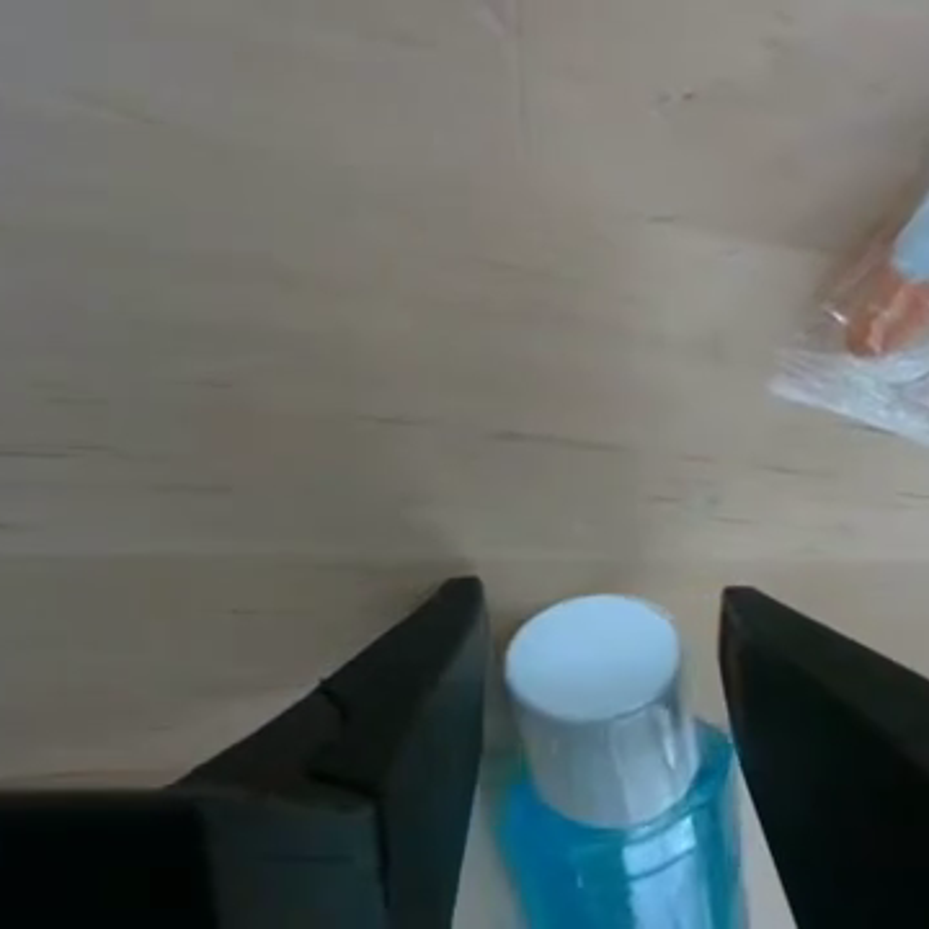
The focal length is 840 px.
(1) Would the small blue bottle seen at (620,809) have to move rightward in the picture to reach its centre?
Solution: no
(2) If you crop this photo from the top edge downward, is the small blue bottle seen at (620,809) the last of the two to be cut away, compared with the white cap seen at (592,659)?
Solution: yes
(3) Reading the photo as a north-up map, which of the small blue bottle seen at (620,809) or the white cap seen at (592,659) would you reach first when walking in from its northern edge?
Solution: the white cap
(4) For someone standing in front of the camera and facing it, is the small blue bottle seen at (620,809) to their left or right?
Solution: left
